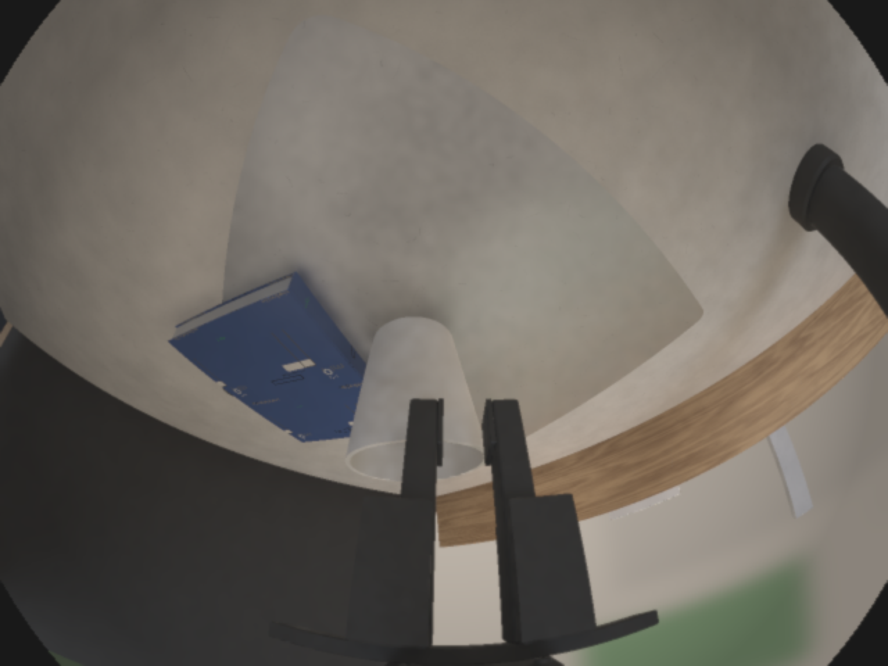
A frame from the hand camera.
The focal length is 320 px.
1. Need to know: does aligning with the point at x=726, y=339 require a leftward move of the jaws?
no
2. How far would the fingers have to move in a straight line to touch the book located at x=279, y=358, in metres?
0.160
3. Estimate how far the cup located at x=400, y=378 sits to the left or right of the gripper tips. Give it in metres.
left 0.035
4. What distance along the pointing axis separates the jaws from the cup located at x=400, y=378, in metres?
0.038
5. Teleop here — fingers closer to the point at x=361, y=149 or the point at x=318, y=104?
point at x=361, y=149
